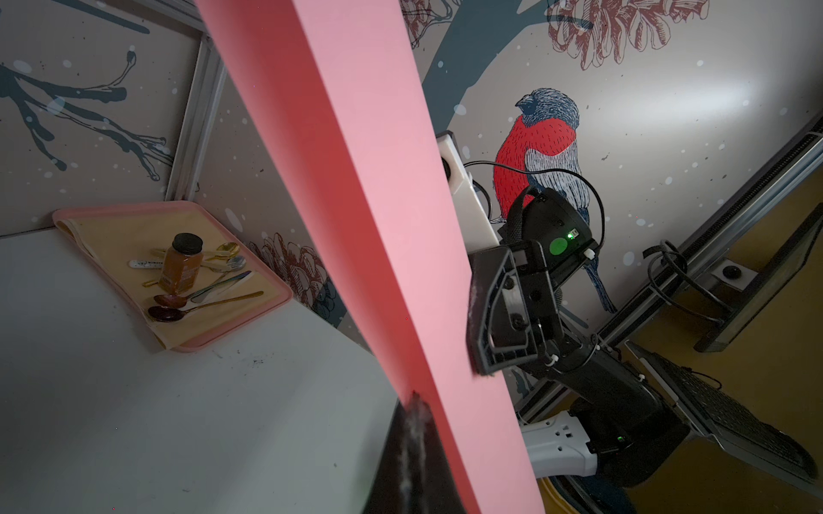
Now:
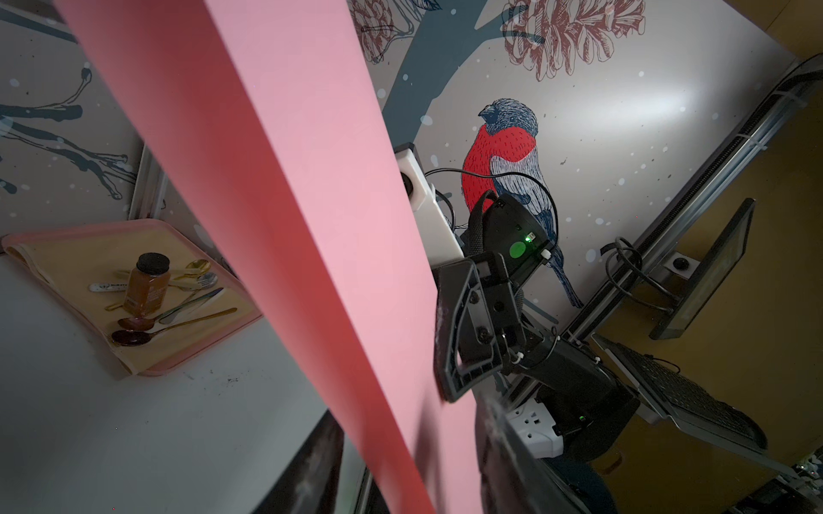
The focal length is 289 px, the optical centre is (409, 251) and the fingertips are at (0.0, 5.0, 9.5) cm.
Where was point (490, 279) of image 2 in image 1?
[526, 268]
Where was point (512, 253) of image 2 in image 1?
[551, 249]
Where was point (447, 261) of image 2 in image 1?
[483, 248]
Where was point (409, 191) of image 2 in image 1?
[448, 175]
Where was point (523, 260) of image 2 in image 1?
[564, 258]
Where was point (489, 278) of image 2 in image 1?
[525, 266]
